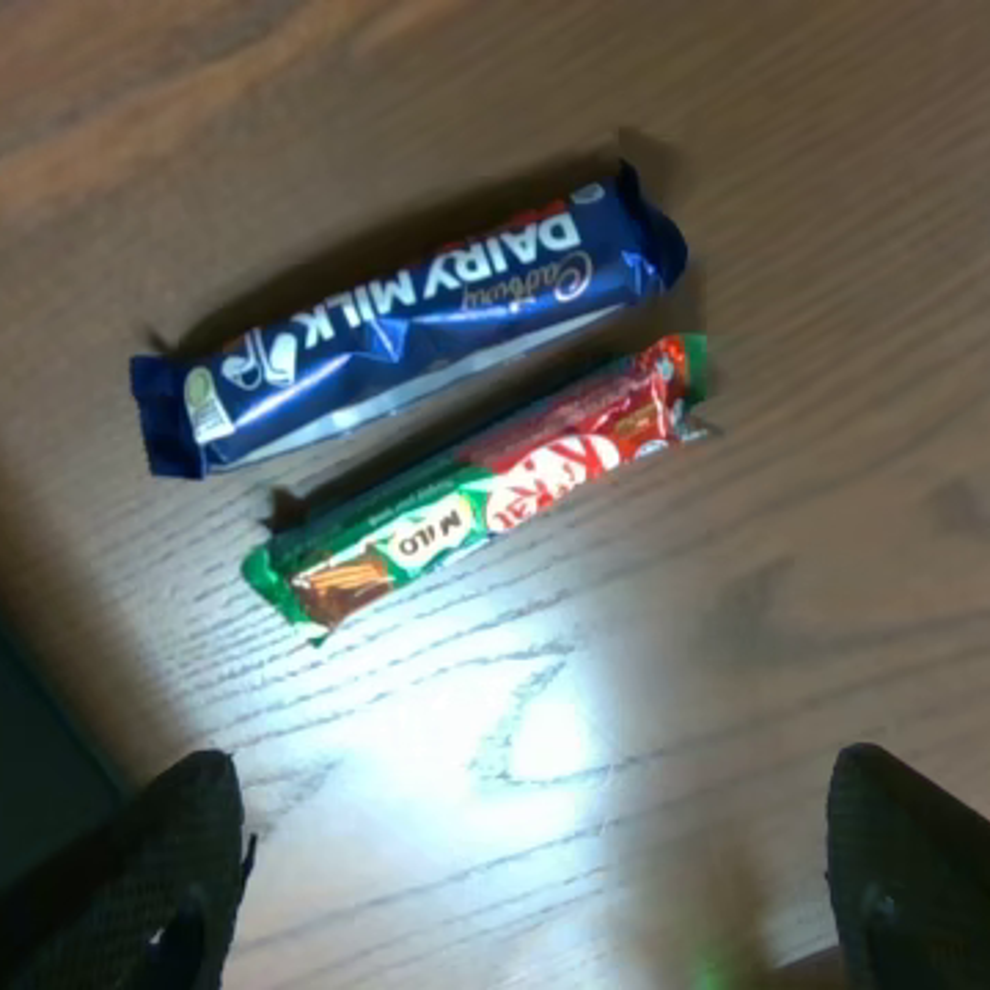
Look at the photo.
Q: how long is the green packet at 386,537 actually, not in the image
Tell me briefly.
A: close to 13.7 centimetres
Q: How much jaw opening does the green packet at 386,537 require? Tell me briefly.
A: 2.6 centimetres, roughly.
